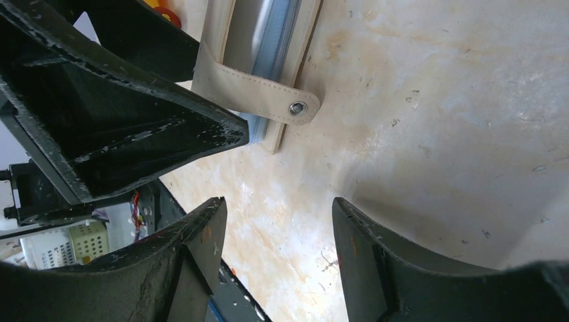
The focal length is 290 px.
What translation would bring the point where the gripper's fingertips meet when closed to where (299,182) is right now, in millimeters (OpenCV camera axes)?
(13, -8, 31)

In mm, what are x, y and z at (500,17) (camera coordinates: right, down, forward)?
(70, -47, 93)

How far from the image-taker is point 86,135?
124mm

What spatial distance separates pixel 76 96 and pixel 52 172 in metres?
0.034

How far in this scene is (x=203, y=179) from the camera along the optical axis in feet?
0.932

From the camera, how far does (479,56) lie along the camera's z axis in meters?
0.099

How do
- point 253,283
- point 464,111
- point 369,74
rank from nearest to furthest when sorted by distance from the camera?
point 464,111
point 369,74
point 253,283

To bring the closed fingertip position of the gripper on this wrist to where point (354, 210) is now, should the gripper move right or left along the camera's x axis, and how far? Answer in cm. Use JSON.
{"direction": "right", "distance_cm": 3.3}

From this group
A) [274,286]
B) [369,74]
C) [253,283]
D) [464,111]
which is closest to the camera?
[464,111]

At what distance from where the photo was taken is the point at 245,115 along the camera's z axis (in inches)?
7.57

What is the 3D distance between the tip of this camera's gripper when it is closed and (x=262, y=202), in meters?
0.067

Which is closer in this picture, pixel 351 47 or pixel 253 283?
pixel 351 47

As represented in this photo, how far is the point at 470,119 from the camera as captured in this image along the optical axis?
10.4 cm

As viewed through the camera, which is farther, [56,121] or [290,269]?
[290,269]

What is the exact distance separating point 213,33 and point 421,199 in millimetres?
123

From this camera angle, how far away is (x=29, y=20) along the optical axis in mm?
87

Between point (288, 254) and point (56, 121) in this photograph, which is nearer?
point (56, 121)

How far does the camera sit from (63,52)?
0.094 metres

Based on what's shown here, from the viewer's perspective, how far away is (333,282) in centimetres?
17.1

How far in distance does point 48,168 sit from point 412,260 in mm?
137

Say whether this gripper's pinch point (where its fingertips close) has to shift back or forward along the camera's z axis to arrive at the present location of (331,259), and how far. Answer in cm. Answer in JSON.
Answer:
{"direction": "forward", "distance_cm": 2.1}

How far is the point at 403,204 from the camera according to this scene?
13.0 centimetres

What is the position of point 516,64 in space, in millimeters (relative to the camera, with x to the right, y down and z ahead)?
(75, -32, 92)

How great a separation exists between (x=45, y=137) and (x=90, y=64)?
0.034 metres

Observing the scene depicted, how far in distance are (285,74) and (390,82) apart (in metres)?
0.063

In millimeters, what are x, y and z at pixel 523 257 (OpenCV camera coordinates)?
(82, 33, 99)

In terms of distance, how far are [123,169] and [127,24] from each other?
3.91 inches
